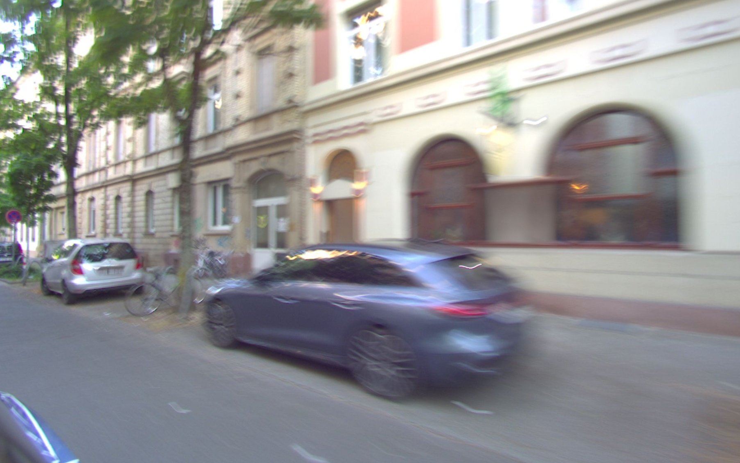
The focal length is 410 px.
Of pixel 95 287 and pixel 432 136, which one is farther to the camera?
pixel 95 287

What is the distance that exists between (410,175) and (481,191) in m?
1.80

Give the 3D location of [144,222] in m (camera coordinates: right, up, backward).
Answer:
(-10.26, 0.42, -18.31)

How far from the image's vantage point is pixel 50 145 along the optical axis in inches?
553

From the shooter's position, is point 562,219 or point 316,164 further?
point 316,164

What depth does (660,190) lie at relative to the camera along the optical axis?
6539mm

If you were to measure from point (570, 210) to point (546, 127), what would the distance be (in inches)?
58.7

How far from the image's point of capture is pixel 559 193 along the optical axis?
24.4 feet

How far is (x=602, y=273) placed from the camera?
674 cm

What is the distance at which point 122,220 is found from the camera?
1959cm

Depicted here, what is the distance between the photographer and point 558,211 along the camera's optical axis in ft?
24.3

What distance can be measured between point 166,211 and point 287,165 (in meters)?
8.08

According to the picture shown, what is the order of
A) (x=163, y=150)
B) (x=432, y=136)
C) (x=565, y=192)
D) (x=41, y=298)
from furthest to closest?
(x=163, y=150), (x=41, y=298), (x=432, y=136), (x=565, y=192)

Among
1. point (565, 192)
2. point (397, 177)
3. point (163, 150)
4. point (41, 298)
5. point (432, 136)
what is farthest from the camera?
point (163, 150)

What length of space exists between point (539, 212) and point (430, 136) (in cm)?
278

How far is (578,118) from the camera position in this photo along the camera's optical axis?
712 centimetres

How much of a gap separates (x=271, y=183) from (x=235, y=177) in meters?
1.19

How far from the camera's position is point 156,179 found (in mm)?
17588

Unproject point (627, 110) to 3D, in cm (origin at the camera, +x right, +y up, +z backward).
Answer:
(423, 194, -678)

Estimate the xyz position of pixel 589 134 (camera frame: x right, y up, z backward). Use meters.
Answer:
(3.79, 1.64, -7.12)

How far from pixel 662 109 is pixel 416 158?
4513mm

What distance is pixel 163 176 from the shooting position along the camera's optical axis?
1703cm

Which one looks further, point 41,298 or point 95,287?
point 41,298
